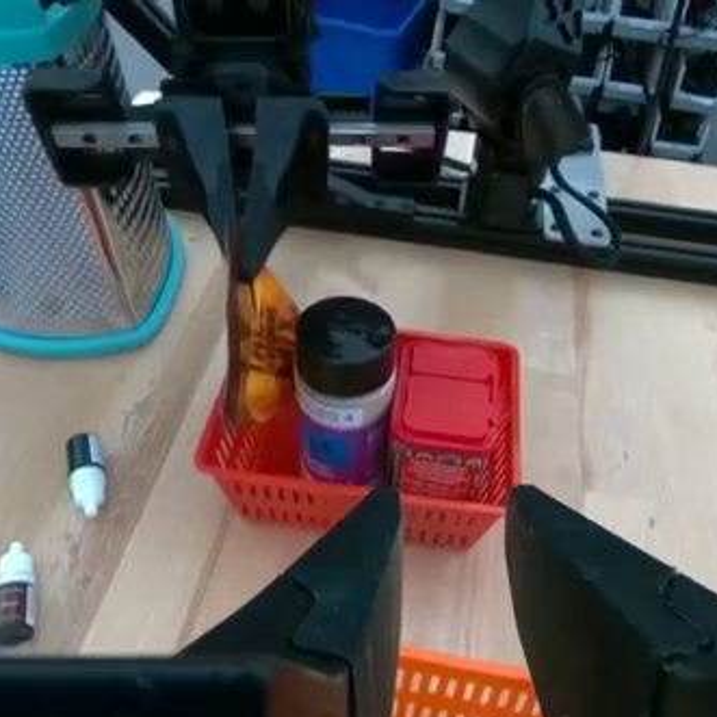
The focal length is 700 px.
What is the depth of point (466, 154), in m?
0.572
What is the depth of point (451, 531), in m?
0.345
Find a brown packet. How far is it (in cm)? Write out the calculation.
Location: (261, 310)
Opposite edges: (258, 422), (264, 268)
Span in pixels = sqrt((264 - 258)^2 + (422 - 268)^2) = 154 px
Physical span ≈ 6.8 cm
Distance = focal length * physical span / span in pixels = 700 * 6.8 / 154 = 30.9 cm
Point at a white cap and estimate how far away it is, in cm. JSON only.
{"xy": [16, 562], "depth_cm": 33.1}
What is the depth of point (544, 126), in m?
0.465
